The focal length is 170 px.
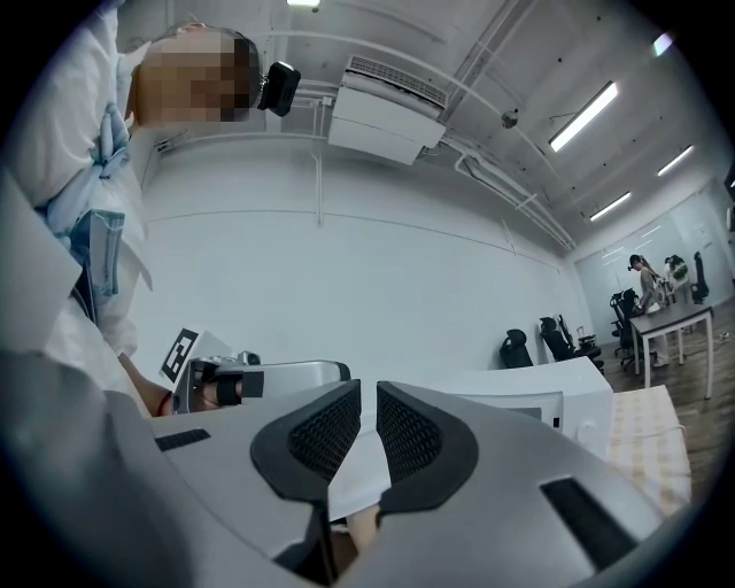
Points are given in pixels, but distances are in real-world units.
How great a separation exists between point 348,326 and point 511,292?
1899 mm

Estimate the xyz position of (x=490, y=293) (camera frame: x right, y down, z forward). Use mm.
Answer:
(1212, -28, 1518)

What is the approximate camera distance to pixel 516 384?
31.6 cm

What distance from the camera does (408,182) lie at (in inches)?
65.28

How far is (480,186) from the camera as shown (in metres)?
2.283

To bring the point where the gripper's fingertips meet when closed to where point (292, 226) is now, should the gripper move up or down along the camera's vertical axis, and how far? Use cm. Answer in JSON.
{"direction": "up", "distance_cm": 52.3}

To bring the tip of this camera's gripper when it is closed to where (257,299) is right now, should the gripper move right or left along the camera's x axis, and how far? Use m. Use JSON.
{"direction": "left", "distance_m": 0.604}

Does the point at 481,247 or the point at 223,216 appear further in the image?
the point at 481,247

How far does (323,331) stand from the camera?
93.1cm

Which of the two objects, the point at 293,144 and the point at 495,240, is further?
the point at 495,240

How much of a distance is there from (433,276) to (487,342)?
0.763 meters

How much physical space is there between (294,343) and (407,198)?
159.5 cm

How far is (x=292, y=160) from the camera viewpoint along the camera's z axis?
4.199 ft

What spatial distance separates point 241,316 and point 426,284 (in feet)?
4.016

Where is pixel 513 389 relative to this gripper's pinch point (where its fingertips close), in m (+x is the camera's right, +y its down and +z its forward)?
(0.326, 0.153, 0.181)

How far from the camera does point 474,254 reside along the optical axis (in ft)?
5.318

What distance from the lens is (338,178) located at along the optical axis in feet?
4.483

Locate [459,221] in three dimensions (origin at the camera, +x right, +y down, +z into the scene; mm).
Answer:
(1019, -840, 1725)

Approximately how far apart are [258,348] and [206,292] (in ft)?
1.517

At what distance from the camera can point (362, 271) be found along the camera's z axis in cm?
113.0

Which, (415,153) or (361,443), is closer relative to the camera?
(361,443)

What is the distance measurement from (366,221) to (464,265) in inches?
38.62

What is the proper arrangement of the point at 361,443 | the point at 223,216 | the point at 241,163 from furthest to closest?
1. the point at 241,163
2. the point at 223,216
3. the point at 361,443

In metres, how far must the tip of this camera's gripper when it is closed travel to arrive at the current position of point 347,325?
0.893

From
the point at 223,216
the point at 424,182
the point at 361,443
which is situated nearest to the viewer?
the point at 361,443

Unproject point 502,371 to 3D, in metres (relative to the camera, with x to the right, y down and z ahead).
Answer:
(0.449, 0.253, 0.472)

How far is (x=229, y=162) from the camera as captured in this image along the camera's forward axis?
1092 mm
